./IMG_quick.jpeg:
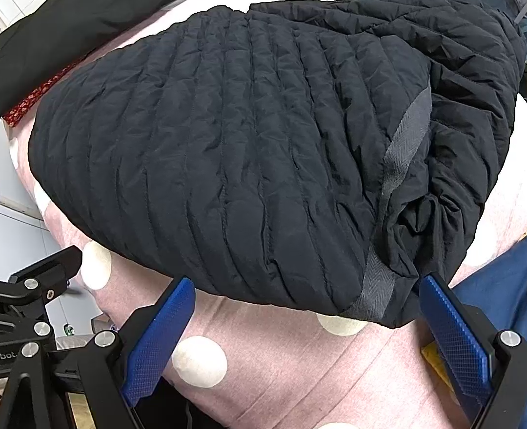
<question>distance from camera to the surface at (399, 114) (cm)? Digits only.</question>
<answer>15.2</answer>
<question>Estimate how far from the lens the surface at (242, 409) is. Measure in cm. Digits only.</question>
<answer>32.0</answer>
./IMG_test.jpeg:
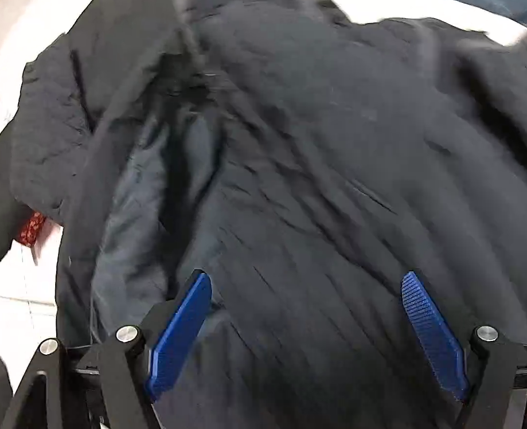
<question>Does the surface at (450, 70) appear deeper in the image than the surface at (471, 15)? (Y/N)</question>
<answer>N.</answer>
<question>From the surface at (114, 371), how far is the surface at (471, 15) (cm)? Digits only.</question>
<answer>40.1</answer>
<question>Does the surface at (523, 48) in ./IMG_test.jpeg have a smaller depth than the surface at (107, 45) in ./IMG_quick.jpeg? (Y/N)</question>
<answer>Y.</answer>
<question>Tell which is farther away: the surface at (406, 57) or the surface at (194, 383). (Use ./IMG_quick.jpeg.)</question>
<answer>surface at (194, 383)</answer>
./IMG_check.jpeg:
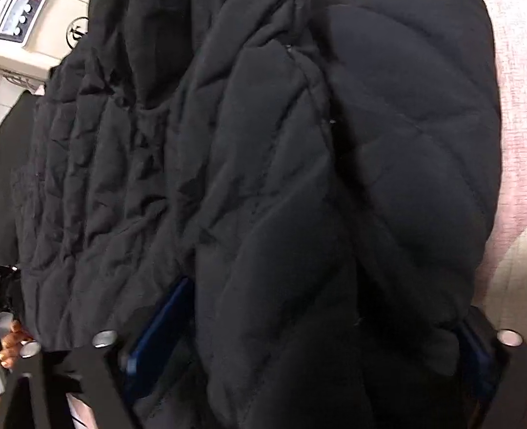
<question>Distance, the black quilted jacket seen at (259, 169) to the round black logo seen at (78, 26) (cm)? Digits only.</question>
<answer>115.6</answer>
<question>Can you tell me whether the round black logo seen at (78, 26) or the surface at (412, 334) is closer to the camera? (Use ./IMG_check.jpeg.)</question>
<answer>surface at (412, 334)</answer>
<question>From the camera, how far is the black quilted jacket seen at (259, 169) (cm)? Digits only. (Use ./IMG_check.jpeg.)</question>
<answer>7.3</answer>
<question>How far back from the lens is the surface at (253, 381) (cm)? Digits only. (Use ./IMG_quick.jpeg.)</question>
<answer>32.7</answer>
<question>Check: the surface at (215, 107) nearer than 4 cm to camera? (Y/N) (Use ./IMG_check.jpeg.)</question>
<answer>N.</answer>
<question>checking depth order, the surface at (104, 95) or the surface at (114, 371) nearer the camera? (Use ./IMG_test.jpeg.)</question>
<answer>surface at (114, 371)</answer>
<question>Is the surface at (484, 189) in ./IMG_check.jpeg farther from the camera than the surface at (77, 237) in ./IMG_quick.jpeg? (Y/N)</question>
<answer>N.</answer>
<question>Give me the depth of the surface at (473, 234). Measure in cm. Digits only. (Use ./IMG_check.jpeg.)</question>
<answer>6.5</answer>
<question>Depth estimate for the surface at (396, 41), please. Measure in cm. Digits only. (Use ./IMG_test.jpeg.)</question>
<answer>17.6</answer>
